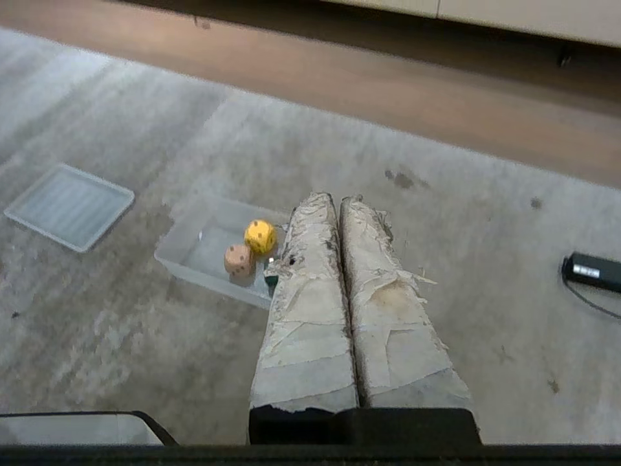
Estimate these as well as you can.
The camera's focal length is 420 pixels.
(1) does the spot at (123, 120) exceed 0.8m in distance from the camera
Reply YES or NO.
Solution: YES
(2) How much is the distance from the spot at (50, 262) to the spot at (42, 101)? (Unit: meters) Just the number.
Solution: 0.639
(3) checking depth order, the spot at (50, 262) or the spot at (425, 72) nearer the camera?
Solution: spot at (50, 262)
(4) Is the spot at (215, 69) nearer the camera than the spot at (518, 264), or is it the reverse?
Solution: spot at (518, 264)
